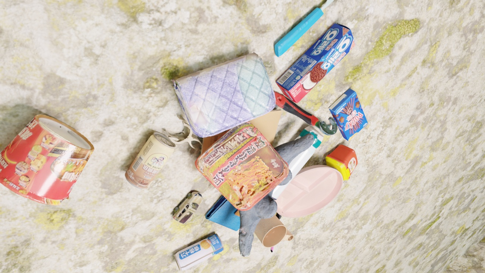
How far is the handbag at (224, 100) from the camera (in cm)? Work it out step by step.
Edges: (182, 110), (269, 78)
Actual span parallel to the image plane ≈ 19.3 cm
Span in pixels = sqrt((269 - 182)^2 + (110 - 78)^2) = 93 px
Focal length ≈ 350 px
Depth = focal length * actual span / span in pixels = 350 * 19.3 / 93 = 72.6 cm
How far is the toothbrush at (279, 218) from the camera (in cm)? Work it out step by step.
Edges: (278, 214), (272, 252)
Actual span parallel to the image plane ≈ 12.8 cm
Span in pixels = sqrt((278 - 272)^2 + (252 - 214)^2) = 38 px
Depth = focal length * actual span / span in pixels = 350 * 12.8 / 38 = 117.9 cm
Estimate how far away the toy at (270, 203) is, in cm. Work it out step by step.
Edges: (308, 133), (241, 255)
Actual span parallel to the image plane ≈ 36.2 cm
Span in pixels = sqrt((308 - 241)^2 + (255 - 133)^2) = 139 px
Depth = focal length * actual span / span in pixels = 350 * 36.2 / 139 = 91.2 cm
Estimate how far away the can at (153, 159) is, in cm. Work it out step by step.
Edges: (167, 136), (133, 185)
Actual span parallel to the image plane ≈ 12.8 cm
Span in pixels = sqrt((167 - 133)^2 + (185 - 136)^2) = 60 px
Depth = focal length * actual span / span in pixels = 350 * 12.8 / 60 = 74.7 cm
